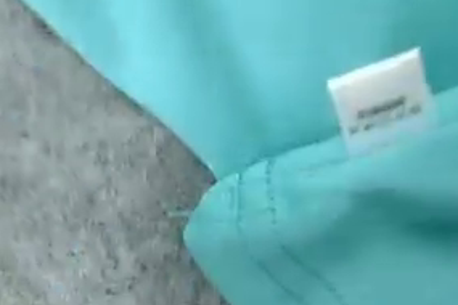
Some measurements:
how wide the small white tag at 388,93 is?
Roughly 17mm.
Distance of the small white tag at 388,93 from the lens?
Roughly 135mm.
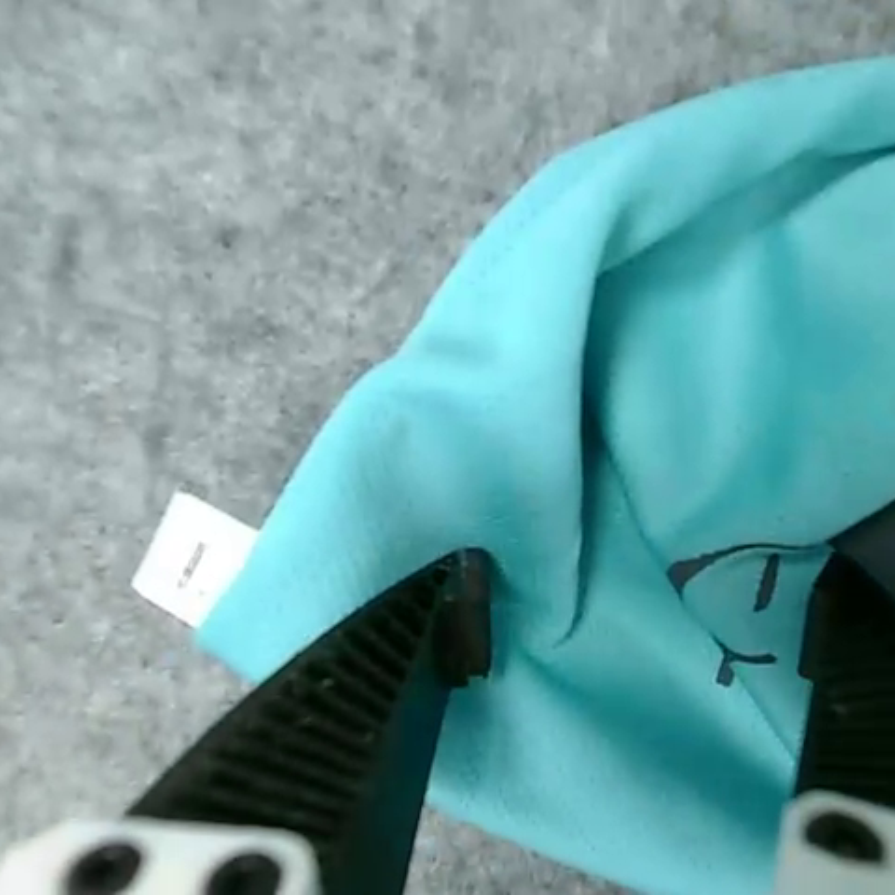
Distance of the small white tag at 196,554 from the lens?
Roughly 130mm.
